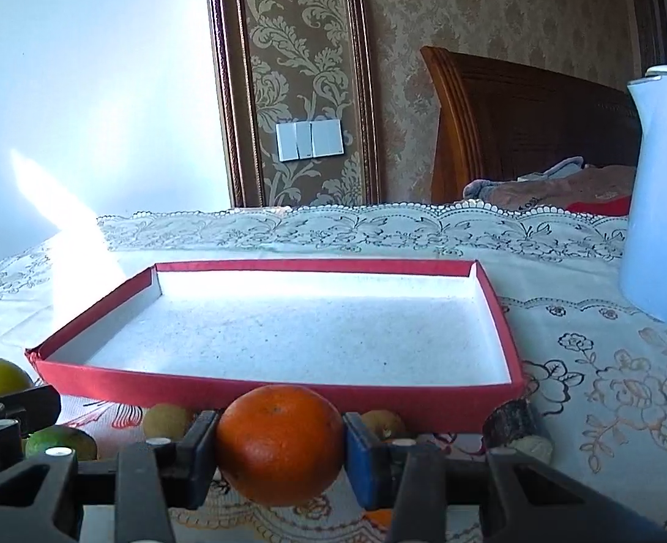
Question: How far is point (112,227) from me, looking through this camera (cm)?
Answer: 76.1 cm

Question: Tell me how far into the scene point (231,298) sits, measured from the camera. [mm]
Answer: 422 mm

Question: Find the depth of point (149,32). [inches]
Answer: 33.3 in

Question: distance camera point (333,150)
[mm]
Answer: 1099 mm

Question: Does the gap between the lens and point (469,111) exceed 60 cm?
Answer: yep

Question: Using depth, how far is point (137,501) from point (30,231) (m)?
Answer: 1.022 m

